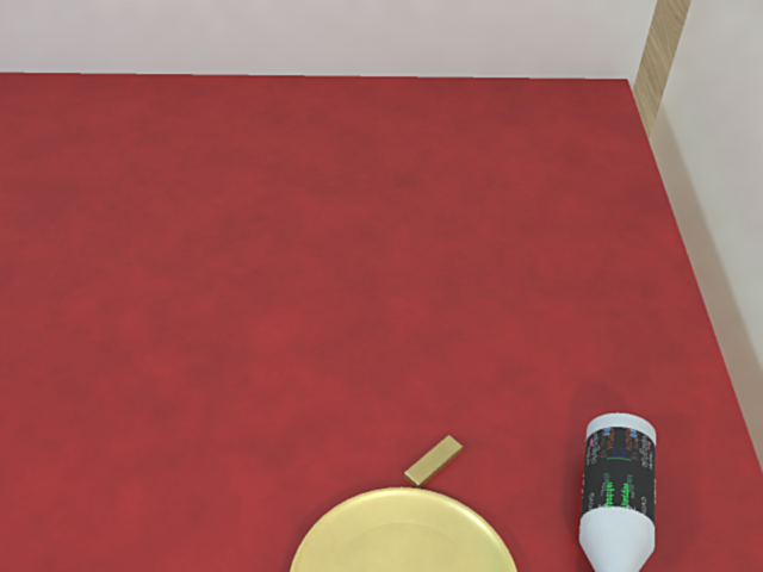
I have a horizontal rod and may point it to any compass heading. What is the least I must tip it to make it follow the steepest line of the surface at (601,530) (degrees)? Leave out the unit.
46

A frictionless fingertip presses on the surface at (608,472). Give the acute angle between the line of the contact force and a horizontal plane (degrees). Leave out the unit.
62

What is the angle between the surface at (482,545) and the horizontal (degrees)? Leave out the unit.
20

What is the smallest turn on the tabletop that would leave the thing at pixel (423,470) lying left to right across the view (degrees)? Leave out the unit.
45

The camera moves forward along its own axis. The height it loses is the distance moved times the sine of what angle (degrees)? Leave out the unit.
47

